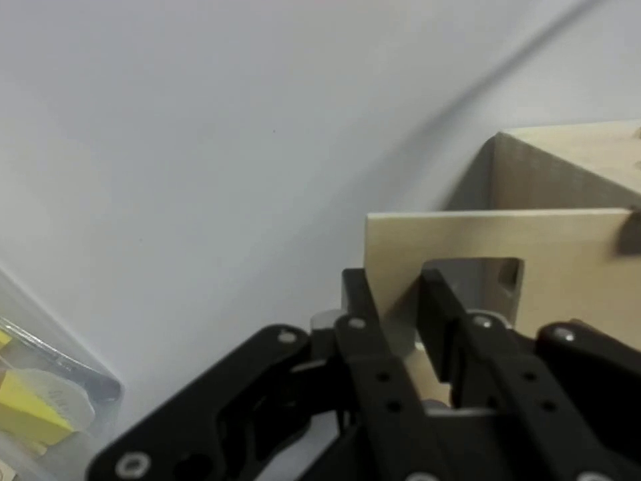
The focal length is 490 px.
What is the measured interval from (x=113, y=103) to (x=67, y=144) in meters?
0.04

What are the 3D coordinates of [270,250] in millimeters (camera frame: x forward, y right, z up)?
(307, -31, -7)

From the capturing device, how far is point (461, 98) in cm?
27.2

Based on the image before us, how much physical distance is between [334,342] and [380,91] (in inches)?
7.16

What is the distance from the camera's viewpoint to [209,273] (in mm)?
313

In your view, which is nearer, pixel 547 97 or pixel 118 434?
pixel 547 97

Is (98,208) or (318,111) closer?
(318,111)

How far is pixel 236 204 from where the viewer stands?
0.29 m

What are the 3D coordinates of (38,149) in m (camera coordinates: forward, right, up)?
(0.281, -0.164, 0.053)

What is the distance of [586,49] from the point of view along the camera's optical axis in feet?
0.86

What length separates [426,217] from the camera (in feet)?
0.51

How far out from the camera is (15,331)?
31.8cm

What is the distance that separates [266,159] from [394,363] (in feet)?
0.66

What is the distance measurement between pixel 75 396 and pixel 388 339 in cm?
26.3

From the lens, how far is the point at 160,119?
275 mm

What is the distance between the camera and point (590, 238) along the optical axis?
0.518ft

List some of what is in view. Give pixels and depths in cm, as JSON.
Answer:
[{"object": "box", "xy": [577, 154], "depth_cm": 21.7}]

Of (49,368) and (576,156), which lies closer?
(576,156)
